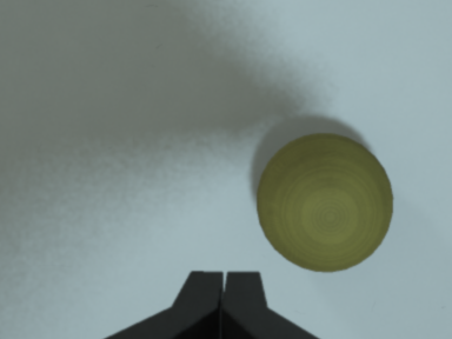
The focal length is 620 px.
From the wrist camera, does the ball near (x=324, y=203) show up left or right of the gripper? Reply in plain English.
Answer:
Aligning the TCP with the ball near (x=324, y=203) requires a shift to the right.
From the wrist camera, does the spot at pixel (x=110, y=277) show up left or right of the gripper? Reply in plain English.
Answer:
Aligning the TCP with the spot at pixel (x=110, y=277) requires a shift to the left.
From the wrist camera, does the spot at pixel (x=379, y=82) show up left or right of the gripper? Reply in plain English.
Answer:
Aligning the TCP with the spot at pixel (x=379, y=82) requires a shift to the right.
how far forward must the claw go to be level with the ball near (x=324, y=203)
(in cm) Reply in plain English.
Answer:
The axial distance from the jaws to the ball near (x=324, y=203) is 11 centimetres.
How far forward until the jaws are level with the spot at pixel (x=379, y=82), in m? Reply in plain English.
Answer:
Projected onto the approach axis, the distance from the fingertips to the spot at pixel (x=379, y=82) comes to 0.18 metres.
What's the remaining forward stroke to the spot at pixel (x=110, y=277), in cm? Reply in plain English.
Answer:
Only counting the approach direction, the spot at pixel (x=110, y=277) is forward of the fingertip plane by 17 centimetres.
